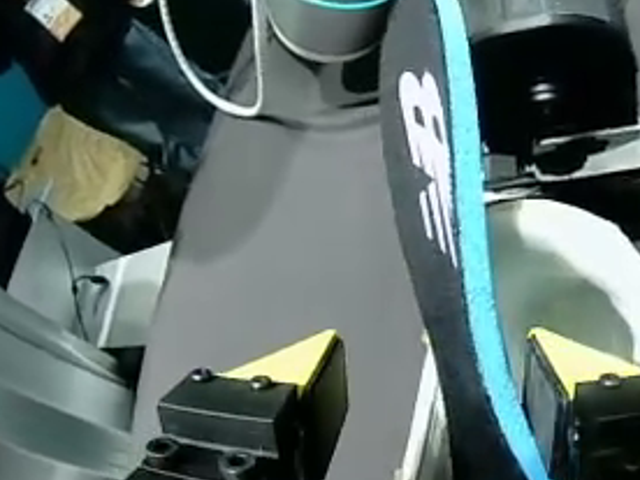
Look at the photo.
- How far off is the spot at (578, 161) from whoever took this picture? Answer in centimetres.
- Estimated at 16.8 centimetres.
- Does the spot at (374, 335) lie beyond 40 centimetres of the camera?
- Nope
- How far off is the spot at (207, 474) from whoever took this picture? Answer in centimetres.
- It's roughly 7.9 centimetres from the lens.
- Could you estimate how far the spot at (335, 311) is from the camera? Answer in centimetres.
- 30.1 centimetres.
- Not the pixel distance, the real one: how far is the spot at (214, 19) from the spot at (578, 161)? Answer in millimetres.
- The distance is about 2199 millimetres.
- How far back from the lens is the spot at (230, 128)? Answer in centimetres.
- The depth is 50.2 centimetres.
